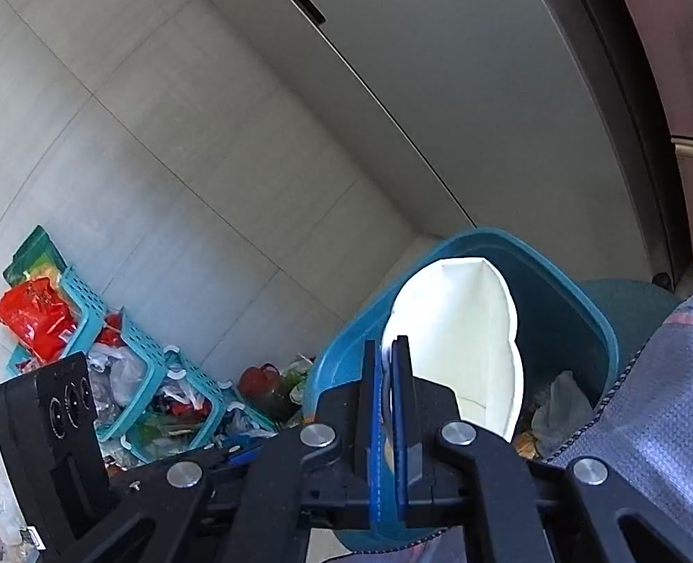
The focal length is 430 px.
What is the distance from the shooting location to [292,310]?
1.431 metres

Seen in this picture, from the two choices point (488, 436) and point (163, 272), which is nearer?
point (488, 436)

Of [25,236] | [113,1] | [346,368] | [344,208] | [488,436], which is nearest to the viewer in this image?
[488,436]

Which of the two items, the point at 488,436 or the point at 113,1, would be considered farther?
the point at 113,1

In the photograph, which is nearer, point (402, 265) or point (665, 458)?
point (665, 458)

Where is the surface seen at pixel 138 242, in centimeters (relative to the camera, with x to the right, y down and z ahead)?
(-61.8, -10.5, 114.7)

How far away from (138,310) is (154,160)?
1.496 feet

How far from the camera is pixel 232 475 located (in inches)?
3.04

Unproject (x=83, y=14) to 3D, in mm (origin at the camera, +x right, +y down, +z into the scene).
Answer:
(-773, -728, 853)

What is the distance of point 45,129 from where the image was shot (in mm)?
923

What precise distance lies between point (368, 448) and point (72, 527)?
144mm

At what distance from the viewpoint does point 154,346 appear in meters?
1.131

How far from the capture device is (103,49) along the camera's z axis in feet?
3.017

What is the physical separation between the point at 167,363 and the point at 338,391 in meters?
1.196

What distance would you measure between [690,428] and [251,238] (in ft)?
4.193

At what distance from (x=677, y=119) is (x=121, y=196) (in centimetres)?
129.9

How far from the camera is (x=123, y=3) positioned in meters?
0.891

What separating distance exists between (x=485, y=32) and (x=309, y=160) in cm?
86.7

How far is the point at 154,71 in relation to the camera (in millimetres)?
1006

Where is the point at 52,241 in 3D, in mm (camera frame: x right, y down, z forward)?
(-869, -96, 1024)

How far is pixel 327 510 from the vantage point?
70 mm

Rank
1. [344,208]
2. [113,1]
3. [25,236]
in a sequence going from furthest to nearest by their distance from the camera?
1. [344,208]
2. [25,236]
3. [113,1]

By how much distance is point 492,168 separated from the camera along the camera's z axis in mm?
766
